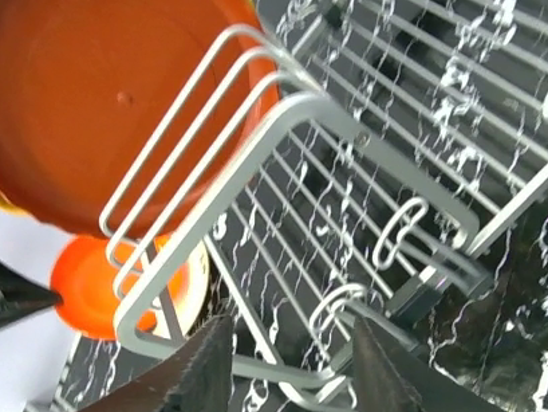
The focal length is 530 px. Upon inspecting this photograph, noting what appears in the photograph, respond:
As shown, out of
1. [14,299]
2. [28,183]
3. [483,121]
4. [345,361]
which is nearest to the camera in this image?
[28,183]

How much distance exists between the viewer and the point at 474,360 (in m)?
0.364

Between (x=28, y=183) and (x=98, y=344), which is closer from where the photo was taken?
(x=28, y=183)

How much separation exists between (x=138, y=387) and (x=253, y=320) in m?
0.313

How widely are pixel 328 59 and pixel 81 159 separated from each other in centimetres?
35.6

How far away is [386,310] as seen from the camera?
1.085 ft

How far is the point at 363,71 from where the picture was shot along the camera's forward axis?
1.815 feet

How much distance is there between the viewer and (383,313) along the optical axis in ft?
1.089

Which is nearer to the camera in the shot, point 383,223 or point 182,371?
point 182,371

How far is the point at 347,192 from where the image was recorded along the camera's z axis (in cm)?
50.8

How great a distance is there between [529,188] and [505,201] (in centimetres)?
8.3

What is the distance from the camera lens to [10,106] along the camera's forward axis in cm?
29.3

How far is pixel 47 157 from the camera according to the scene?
31.3 cm

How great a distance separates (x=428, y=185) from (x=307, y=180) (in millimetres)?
282

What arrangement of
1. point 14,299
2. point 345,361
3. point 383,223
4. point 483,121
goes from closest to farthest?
point 345,361 < point 483,121 < point 383,223 < point 14,299

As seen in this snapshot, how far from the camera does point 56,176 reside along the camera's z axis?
0.319 meters

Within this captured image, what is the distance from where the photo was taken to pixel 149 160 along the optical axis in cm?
31.7

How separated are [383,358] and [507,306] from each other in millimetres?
301

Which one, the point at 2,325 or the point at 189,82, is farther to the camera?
the point at 2,325

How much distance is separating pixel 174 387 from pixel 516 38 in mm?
449

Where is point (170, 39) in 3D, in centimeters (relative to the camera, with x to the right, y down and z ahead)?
(-5.6, -9.1, 30.0)

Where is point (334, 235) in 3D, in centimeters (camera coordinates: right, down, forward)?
(5.8, 2.9, 50.0)

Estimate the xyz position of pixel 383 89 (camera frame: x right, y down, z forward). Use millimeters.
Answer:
(109, -114, 525)
